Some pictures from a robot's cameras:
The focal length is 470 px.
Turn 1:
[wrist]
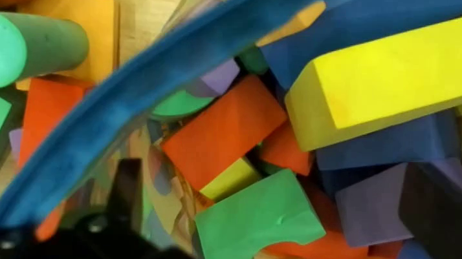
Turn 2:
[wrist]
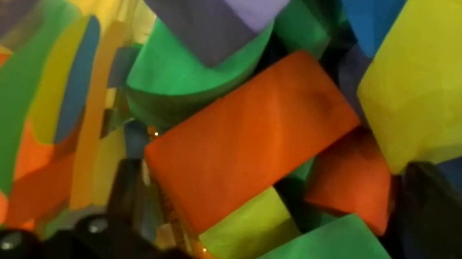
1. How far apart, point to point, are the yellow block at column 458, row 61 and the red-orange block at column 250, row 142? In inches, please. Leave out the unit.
2.9
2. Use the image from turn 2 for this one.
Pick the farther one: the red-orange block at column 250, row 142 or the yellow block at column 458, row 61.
red-orange block
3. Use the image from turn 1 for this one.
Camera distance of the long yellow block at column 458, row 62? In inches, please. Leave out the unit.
9.2
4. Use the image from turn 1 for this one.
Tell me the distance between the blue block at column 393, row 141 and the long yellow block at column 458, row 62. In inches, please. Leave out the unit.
2.4
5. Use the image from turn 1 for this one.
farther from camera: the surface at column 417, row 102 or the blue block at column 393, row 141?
blue block at column 393, row 141
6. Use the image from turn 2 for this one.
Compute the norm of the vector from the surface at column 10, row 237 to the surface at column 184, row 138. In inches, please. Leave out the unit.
3.1
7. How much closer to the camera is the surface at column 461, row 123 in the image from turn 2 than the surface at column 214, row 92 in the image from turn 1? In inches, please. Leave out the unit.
5.5
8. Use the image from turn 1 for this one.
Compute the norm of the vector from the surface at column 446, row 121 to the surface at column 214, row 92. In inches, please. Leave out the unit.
5.3
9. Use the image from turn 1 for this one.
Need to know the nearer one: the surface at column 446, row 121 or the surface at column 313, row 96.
surface at column 313, row 96
